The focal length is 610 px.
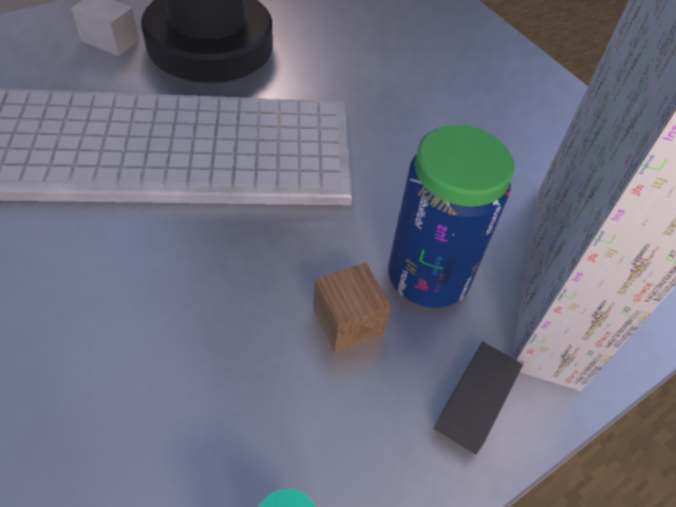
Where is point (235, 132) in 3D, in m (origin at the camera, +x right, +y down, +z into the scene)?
(-0.095, -0.112, 0.572)

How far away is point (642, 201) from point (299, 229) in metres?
0.297

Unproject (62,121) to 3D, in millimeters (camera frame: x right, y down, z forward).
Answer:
(-246, -118, 566)

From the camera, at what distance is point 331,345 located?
46.3 cm

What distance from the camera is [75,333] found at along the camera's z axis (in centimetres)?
45.8

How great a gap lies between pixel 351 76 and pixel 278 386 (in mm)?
366

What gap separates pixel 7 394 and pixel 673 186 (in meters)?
0.430

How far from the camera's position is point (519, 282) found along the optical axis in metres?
0.510

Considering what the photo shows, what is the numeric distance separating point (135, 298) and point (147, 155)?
141 mm

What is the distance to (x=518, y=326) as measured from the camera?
478 millimetres

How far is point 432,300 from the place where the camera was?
0.474 m

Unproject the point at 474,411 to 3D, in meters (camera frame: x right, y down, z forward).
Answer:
(0.094, 0.109, 0.415)

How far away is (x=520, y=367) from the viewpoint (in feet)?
1.436

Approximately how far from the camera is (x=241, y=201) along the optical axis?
53.8 cm

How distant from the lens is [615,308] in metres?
0.368

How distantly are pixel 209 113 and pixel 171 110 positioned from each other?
0.036 m

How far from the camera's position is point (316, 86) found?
648 mm
